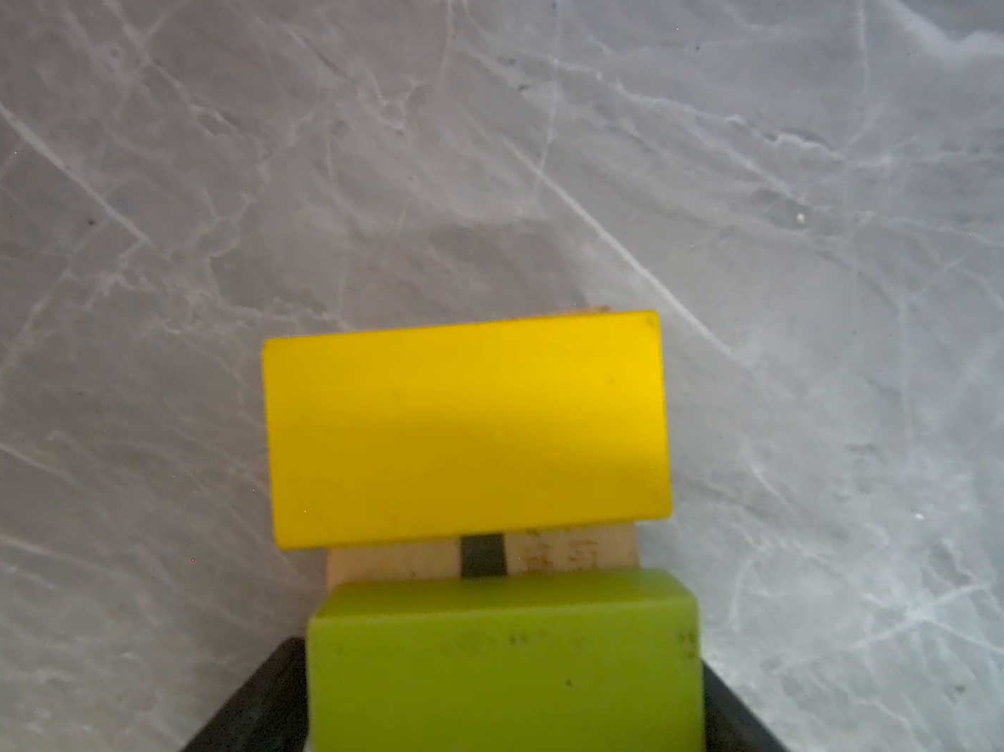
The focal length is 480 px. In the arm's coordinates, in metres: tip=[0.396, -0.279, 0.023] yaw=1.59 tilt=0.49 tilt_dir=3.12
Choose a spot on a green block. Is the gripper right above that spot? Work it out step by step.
Green block: pixel (506, 719)
Where the gripper would land: (481, 669)
Gap right in the picture: about 0.003 m
Gap up in the picture: about 0.005 m (measured in the arm's xy plane; from this camera angle, the point appears below the landing spot)
Picture right, in the arm's axes = (cos(yaw), sin(yaw)) = (cos(1.59), sin(1.59)) = (-0.019, 1.000)
Picture up, in the arm's axes = (-sin(yaw), cos(yaw)) = (-1.000, -0.019)
Move = gap right * picture right + gap up * picture up = 0.003 * (-0.019, 1.000) + 0.005 * (-1.000, -0.019) = (-0.005, 0.003) m
Goal = tip + move = (0.396, -0.279) + (-0.005, 0.003) = (0.391, -0.276) m
Length of the move = sqrt((-0.005)^2 + 0.003^2) = 0.006 m
Lined up (within 0.02 m)? 0.006 < 0.02, so yes
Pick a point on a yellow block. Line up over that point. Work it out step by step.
Yellow block: pixel (465, 425)
Where the gripper would land: (481, 669)
Gap right in the picture: about -0.003 m
Gap up in the picture: about 0.046 m
Picture right, in the arm's axes = (cos(yaw), sin(yaw)) = (cos(1.59), sin(1.59)) = (-0.019, 1.000)
Picture up, in the arm's axes = (-sin(yaw), cos(yaw)) = (-1.000, -0.019)
Move = gap right * picture right + gap up * picture up = -0.003 * (-0.019, 1.000) + 0.046 * (-1.000, -0.019) = (-0.046, -0.004) m
Goal = tip + move = (0.396, -0.279) + (-0.046, -0.004) = (0.350, -0.283) m
Length of the move = sqrt((-0.046)^2 + (-0.004)^2) = 0.046 m
Lined up to begin with (within 0.02 m)? 0.046 >= 0.02, so no
